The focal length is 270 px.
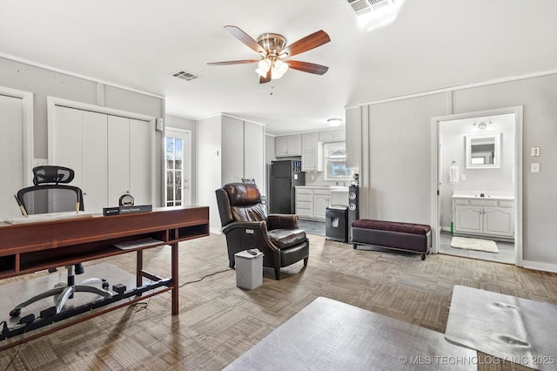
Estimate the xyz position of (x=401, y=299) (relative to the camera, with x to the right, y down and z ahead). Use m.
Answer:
(1.17, 1.08, 2.54)

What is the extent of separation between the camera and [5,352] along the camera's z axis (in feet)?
5.75

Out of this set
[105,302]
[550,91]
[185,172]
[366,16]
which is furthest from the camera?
[185,172]

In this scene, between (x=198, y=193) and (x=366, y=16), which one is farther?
(x=198, y=193)

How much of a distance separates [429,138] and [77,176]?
5157mm

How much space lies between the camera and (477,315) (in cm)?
202

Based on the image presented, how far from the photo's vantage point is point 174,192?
5.80m

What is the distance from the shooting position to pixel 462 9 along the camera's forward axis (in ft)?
6.94

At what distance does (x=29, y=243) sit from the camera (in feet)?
4.60

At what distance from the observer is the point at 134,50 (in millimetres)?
2881

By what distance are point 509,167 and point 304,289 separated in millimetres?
4940

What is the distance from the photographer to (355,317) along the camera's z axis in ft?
6.74

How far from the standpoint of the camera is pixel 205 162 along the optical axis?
5.88 m

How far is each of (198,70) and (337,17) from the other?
1.90 metres

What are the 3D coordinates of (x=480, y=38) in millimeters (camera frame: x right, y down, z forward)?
(1932, -1400, 2549)

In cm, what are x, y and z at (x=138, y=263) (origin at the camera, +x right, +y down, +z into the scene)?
(-136, 76, 260)

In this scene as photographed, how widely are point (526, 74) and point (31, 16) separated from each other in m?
5.41

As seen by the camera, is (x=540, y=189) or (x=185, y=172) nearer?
(x=540, y=189)

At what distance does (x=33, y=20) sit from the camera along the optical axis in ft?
7.74

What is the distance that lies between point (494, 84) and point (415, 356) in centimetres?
381

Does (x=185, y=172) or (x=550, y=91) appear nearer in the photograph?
(x=550, y=91)

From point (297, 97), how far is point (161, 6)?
265 centimetres

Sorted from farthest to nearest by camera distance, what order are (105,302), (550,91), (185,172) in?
1. (185,172)
2. (550,91)
3. (105,302)
